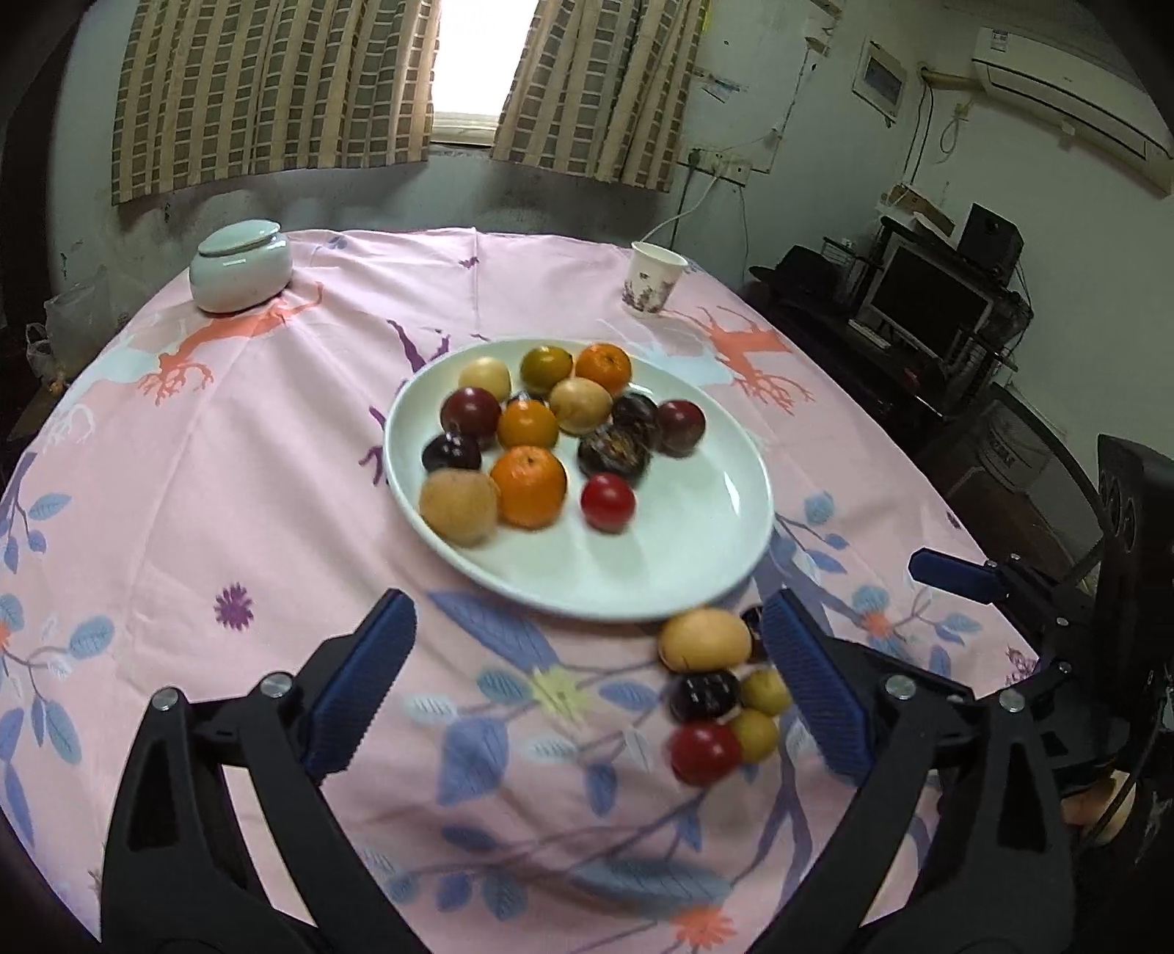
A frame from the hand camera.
The paper cup: which way does the tan round fruit at 458,501 have to move to get there, right or left?
1) right
2) left
Answer: 1
Estimate the width of the tomato at 609,501: is it above 0.06 meters?
1) Yes
2) No
Answer: 2
Imagine the robot picked up the tan round fruit at 458,501 and placed it at the paper cup. Would it have moved the object closer to the camera or farther from the camera?
1) closer
2) farther
Answer: 2
Could you check if the white plate at 695,538 is to the left or right of the tan round fruit at 458,501 in this image?
1) left
2) right
Answer: 2
With respect to the picture, does the tomato at 609,501 head down or up to reach the paper cup?
1) down
2) up
Answer: 2
Toward the paper cup, does the white plate at 695,538 need to move up or down in the image?
1) down
2) up
Answer: 2
